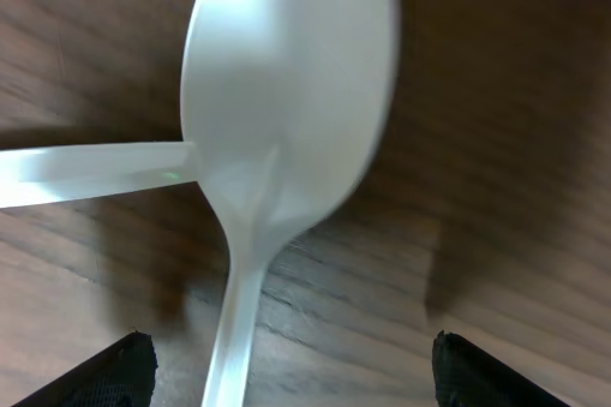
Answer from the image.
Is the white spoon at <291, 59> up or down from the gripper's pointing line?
Up.
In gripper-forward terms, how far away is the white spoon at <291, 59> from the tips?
Approx. 8 millimeters.
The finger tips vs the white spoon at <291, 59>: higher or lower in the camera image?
Lower.
